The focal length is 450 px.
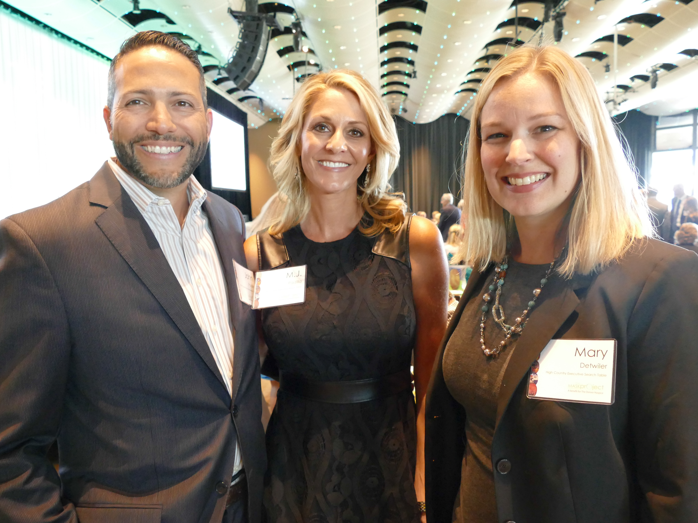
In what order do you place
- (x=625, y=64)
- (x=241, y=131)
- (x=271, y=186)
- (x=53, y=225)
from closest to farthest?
(x=53, y=225)
(x=625, y=64)
(x=241, y=131)
(x=271, y=186)

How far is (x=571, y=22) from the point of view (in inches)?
279

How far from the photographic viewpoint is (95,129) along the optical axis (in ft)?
22.1

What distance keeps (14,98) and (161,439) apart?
6152mm

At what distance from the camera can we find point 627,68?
9.35 meters

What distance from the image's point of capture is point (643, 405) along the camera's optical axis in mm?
892

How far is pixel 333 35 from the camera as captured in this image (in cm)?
688

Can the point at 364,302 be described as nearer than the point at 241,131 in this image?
Yes

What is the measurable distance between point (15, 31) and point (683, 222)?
1075cm

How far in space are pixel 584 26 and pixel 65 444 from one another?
8.56 metres

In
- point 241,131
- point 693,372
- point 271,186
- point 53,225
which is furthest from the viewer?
point 271,186

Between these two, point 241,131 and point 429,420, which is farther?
point 241,131

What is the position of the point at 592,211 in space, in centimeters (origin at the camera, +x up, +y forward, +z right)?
(11, 100, 54)

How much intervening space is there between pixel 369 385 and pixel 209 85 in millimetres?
9474

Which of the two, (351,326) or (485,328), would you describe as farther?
(351,326)

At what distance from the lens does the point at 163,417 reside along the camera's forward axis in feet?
3.53

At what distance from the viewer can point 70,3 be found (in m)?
5.10

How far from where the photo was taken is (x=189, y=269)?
48.8 inches

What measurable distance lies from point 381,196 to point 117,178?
3.15ft

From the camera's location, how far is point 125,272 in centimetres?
105

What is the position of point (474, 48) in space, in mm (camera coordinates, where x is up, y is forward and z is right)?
(3837, 8116, 2265)

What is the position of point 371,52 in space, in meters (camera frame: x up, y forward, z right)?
(3.73, 7.98, 0.39)

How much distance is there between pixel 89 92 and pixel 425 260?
6934 millimetres
